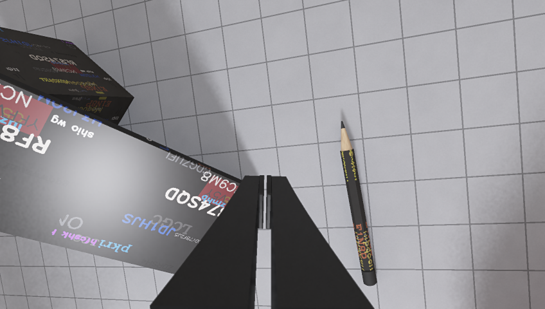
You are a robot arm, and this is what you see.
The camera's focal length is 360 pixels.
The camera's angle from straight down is 18 degrees.
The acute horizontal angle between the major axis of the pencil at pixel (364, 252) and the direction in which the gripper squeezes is 77 degrees.
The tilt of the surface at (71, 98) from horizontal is 90 degrees.
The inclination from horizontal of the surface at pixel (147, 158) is 42 degrees.
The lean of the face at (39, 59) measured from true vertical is 0 degrees.
